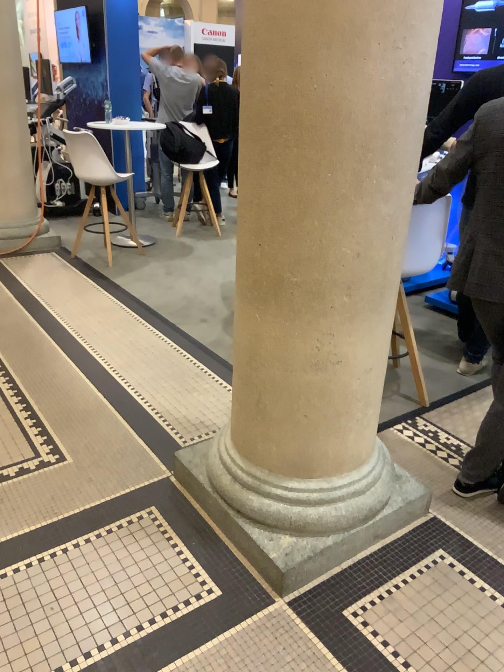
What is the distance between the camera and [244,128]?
5.09 ft

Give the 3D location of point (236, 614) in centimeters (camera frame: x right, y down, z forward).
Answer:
(-5, 85, 170)

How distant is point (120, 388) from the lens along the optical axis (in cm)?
290

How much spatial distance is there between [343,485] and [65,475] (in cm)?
113

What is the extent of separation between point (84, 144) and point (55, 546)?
3.52 meters

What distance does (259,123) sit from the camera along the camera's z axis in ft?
4.97

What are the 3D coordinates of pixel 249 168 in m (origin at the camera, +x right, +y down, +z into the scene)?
(-0.01, -0.47, 1.59)

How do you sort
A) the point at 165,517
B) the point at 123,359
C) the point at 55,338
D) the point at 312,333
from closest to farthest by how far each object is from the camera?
1. the point at 312,333
2. the point at 165,517
3. the point at 123,359
4. the point at 55,338

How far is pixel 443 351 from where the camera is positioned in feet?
11.5

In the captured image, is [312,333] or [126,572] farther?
[126,572]

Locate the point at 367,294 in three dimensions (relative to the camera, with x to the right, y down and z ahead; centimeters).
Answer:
(34, -12, 165)

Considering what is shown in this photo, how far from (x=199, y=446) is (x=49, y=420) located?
81cm

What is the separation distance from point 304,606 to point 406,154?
1365 millimetres

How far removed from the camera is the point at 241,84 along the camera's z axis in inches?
60.4

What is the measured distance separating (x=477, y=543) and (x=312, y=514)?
25.4 inches

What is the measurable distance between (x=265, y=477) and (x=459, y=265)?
1021mm

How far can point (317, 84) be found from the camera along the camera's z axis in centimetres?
140

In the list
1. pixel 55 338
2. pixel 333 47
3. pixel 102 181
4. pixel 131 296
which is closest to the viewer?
pixel 333 47

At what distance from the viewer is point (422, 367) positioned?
330 cm

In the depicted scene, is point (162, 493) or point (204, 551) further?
point (162, 493)

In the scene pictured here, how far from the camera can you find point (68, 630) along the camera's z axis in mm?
1640

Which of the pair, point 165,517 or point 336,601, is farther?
point 165,517

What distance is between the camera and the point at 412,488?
2.12m
